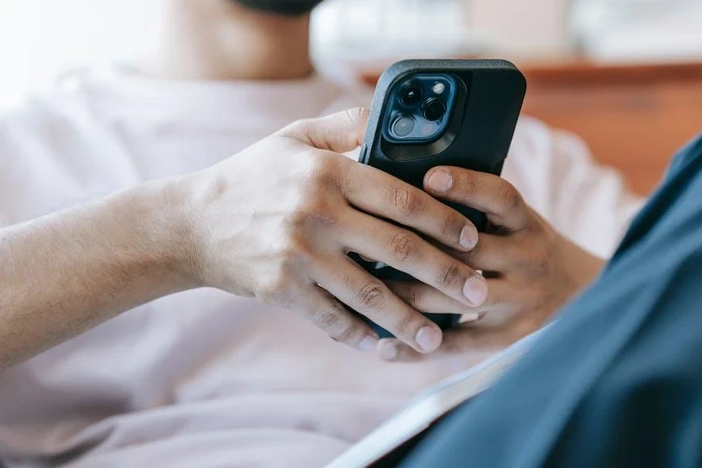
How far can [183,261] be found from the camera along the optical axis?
59 centimetres

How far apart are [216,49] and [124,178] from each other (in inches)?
7.7

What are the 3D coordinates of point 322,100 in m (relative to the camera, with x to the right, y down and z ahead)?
(-0.03, -0.14, 0.91)

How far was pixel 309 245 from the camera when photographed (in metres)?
0.53

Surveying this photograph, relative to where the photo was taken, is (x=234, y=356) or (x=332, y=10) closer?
(x=234, y=356)

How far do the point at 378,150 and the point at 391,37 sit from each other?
1054mm

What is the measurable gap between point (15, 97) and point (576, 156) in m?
0.66

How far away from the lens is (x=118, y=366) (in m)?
0.72

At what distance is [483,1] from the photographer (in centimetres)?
153

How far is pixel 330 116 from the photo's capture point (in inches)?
22.5

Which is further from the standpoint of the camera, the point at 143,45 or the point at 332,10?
the point at 332,10

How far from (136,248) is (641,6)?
130cm

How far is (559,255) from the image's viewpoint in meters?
0.69

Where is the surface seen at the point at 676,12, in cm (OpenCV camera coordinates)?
(62, -42, 160)

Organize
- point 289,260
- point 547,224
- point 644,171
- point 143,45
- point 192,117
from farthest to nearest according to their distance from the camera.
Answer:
point 644,171, point 143,45, point 192,117, point 547,224, point 289,260

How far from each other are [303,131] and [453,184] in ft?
0.37

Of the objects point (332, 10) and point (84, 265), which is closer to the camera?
point (84, 265)

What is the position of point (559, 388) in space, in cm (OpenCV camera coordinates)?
(8, 6, 33)

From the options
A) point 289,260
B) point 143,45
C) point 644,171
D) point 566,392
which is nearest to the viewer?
point 566,392

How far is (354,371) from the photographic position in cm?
75

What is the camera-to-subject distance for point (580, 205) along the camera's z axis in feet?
3.25

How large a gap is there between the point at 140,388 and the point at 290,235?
0.28m

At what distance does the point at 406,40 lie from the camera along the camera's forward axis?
1.52 m
